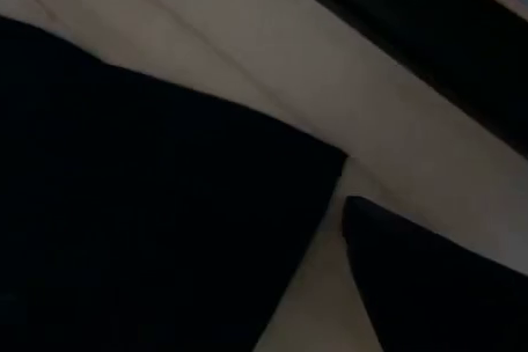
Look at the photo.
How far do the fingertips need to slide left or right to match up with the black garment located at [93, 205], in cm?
5.2 cm left
